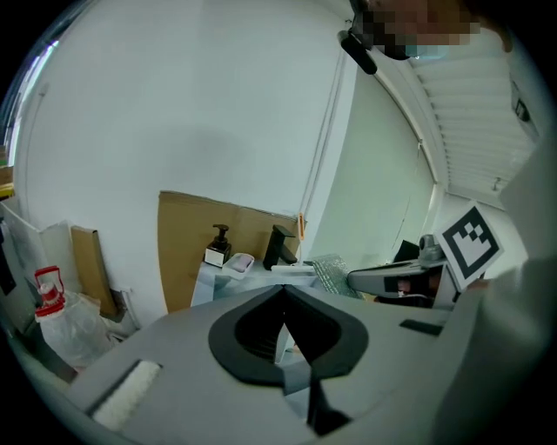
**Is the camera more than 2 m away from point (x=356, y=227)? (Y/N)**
N

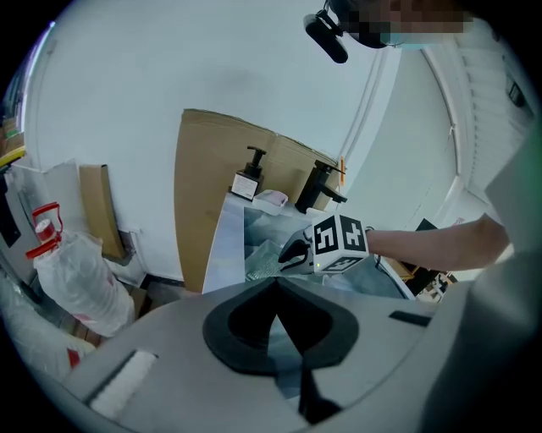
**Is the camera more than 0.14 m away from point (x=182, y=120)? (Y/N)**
Y

